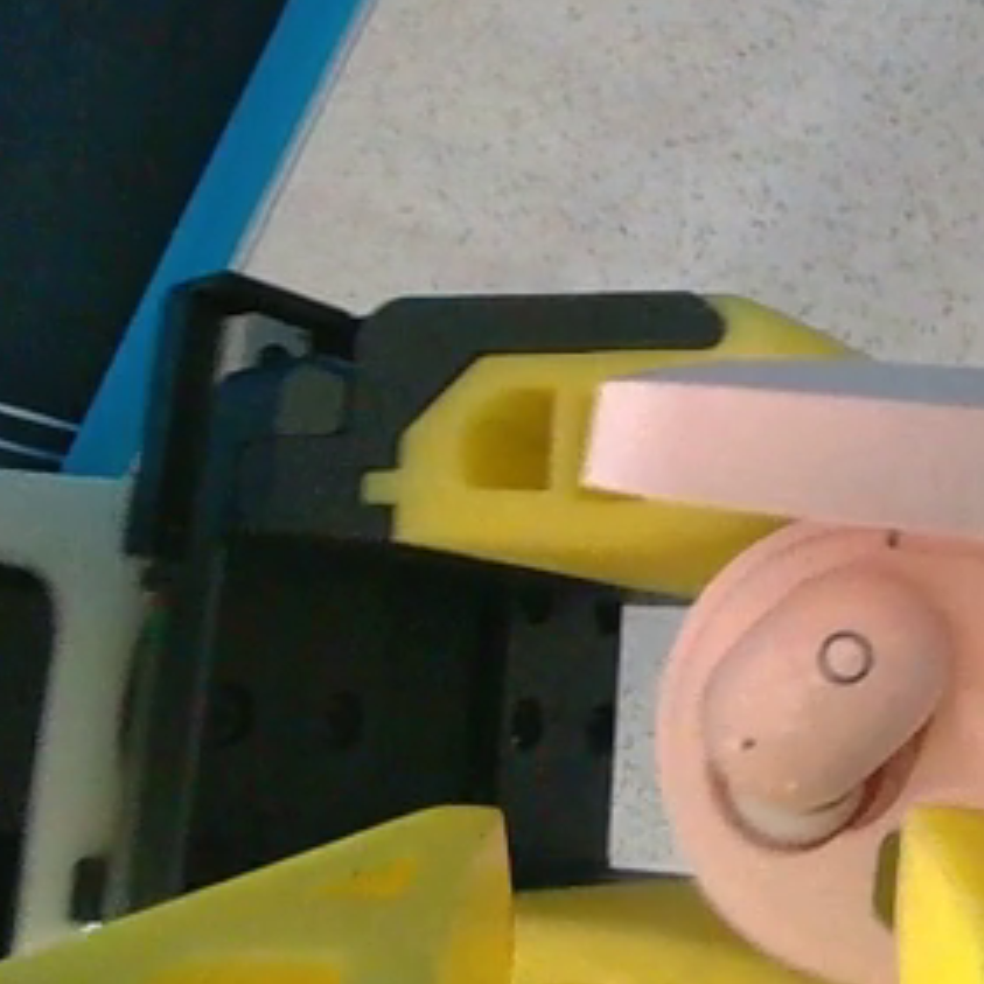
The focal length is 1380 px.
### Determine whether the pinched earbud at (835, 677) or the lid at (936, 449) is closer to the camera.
the lid

